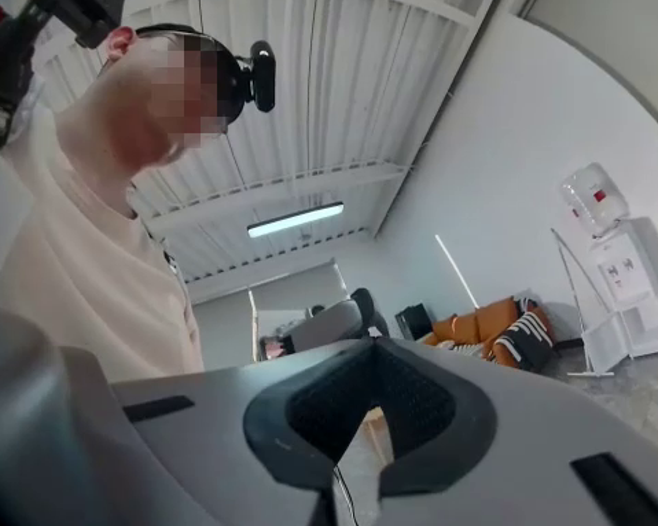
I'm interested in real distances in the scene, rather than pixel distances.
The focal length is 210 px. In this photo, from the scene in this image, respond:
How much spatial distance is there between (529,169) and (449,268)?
1659mm

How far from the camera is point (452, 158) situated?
1.813 m

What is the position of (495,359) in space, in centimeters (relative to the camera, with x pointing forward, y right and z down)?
(119.8, 120.2, 77.8)

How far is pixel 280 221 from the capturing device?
2434 mm

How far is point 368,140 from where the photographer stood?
211.3 centimetres

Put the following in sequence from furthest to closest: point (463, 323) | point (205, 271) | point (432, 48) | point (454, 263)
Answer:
1. point (205, 271)
2. point (454, 263)
3. point (463, 323)
4. point (432, 48)

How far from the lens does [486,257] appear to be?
5.987 feet

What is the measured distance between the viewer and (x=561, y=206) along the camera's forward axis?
90.7 cm

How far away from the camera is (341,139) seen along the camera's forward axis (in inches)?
78.63

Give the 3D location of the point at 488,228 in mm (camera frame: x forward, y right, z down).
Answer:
(1689, 1602, -321)

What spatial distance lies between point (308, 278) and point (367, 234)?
157.8 centimetres

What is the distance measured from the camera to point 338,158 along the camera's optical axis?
7.409ft

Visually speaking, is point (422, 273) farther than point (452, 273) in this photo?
Yes

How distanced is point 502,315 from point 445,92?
2.266 metres

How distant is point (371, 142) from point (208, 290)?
12.568 ft

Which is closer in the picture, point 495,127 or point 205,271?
point 495,127

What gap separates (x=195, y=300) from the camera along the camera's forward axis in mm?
3864
